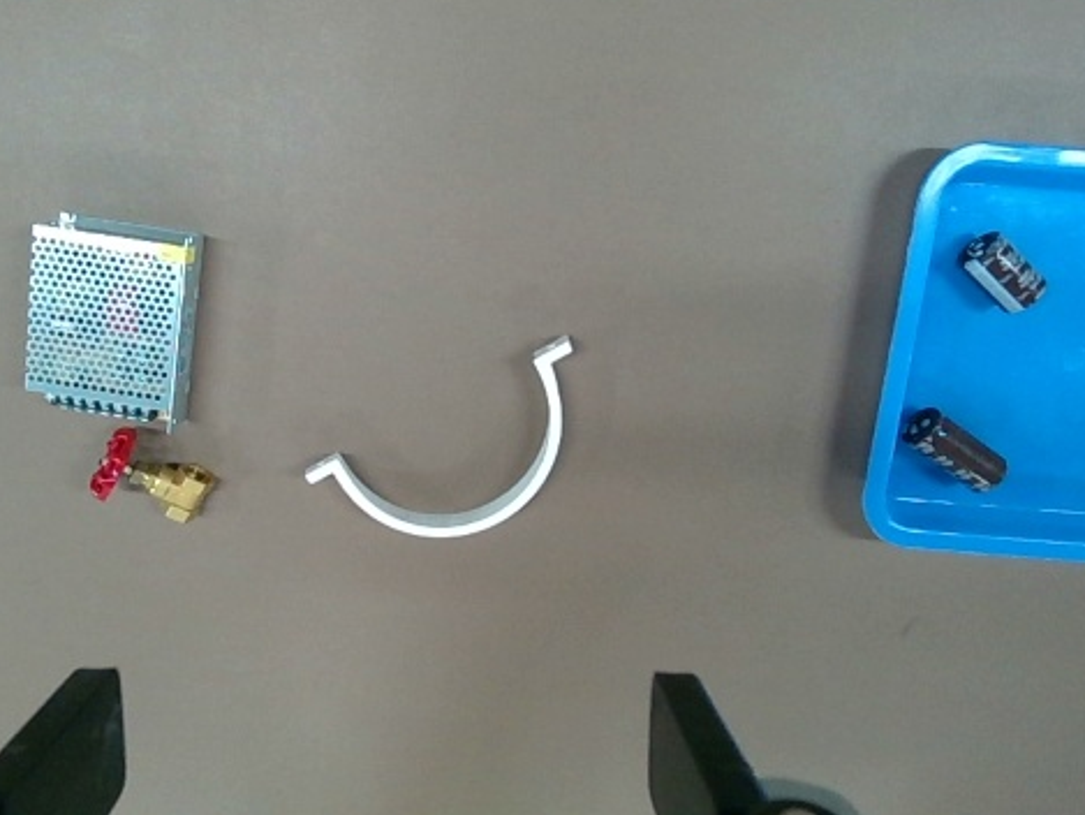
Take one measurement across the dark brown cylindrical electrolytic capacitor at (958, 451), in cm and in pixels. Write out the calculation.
Physical size ≈ 6.8 cm
Edges: (910, 416), (998, 480)
Size in pixels = √((998 − 910)² + (480 − 416)²) = 109 px
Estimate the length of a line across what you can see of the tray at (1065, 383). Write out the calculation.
Physical size ≈ 26.2 cm
Edges: (1017, 554), (1044, 147)
Size in pixels = √((1044 − 1017)² + (554 − 147)²) = 408 px
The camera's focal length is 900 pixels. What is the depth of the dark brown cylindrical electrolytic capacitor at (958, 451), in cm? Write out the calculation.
Depth = focal length × physical size / size in pixels = 900 × 6.8 / 109 = 56.1 cm
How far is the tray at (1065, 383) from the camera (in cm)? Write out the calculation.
Depth = focal length × physical size / size in pixels = 900 × 26.2 / 408 = 57.8 cm
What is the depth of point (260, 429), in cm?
62.5
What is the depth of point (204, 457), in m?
0.630
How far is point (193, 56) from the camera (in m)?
0.572
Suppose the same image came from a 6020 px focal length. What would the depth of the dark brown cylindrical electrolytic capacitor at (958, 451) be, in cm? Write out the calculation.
Depth = focal length × physical size / size in pixels = 6020 × 6.8 / 109 = 375.6 cm
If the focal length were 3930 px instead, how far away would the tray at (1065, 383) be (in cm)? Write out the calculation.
Depth = focal length × physical size / size in pixels = 3930 × 26.2 / 408 = 252.4 cm
